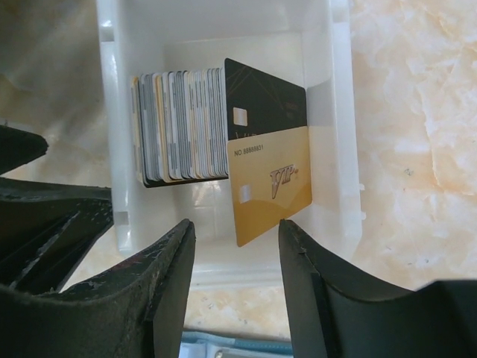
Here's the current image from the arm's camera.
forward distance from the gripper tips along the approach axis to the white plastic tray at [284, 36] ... 145 mm
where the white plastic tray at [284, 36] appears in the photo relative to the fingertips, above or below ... Above
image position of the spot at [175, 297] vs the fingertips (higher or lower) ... Lower
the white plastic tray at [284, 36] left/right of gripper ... Right
